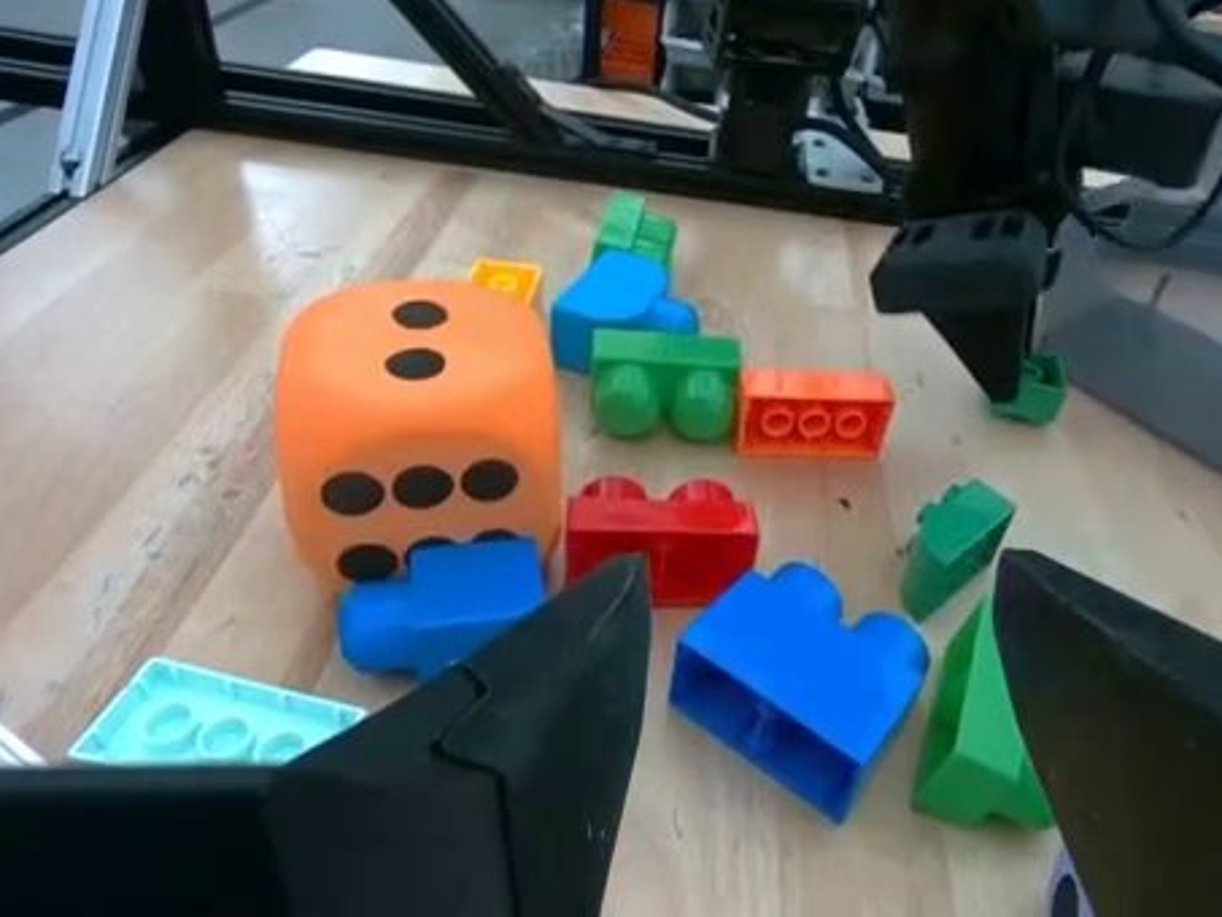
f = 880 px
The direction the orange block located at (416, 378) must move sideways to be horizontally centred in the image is right.
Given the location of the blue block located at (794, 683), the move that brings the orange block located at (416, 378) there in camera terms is 10.8 centimetres to the right, 8.6 centimetres down and 0.4 centimetres back.
